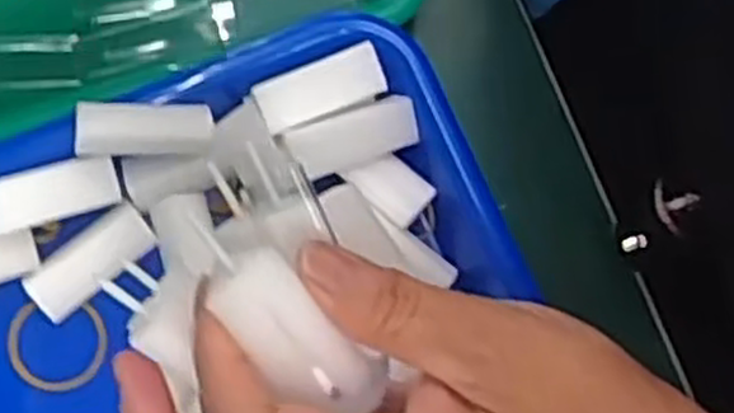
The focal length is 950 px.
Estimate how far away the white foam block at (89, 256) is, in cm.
33.2
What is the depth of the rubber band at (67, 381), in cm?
32.9
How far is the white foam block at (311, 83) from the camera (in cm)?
33.4
